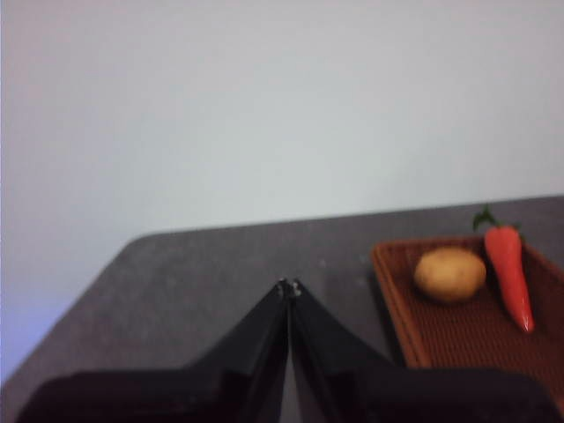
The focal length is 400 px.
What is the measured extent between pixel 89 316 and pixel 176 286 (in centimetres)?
12.1

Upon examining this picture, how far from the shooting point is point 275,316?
0.338 ft

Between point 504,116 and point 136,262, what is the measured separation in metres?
0.732

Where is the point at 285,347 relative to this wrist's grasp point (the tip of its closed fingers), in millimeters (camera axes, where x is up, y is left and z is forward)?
(-15, 1, -10)

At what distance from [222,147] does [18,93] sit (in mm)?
366

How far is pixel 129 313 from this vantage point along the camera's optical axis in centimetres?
54.9

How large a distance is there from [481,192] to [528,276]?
1.274 ft

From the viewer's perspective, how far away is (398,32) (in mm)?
705

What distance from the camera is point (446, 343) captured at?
420mm

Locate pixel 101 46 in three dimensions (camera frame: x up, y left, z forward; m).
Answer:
(0.285, 0.320, 0.689)

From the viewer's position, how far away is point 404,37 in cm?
70.9

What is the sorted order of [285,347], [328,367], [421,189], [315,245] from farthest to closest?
[421,189]
[315,245]
[285,347]
[328,367]

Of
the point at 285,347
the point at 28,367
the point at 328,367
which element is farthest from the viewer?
the point at 28,367

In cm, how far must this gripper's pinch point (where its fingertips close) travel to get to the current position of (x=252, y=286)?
46.6

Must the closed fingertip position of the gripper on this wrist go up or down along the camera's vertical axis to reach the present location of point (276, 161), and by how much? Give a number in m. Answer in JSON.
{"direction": "up", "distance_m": 0.125}

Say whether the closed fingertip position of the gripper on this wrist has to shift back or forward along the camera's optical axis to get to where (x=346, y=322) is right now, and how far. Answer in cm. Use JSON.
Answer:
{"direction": "forward", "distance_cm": 35.4}

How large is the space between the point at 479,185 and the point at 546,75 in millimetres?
231

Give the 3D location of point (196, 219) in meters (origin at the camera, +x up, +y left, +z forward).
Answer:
(-0.016, 0.185, 0.808)

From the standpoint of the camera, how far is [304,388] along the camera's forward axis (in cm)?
9.9

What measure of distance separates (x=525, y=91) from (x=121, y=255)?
81.1 cm

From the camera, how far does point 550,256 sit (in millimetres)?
593

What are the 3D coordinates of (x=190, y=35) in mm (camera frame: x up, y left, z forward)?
(303, 168, 691)

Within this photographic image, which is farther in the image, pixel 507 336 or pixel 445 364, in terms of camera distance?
pixel 507 336

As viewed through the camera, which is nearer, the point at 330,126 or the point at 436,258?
the point at 436,258

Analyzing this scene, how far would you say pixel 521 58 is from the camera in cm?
73.1

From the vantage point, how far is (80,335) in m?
0.512
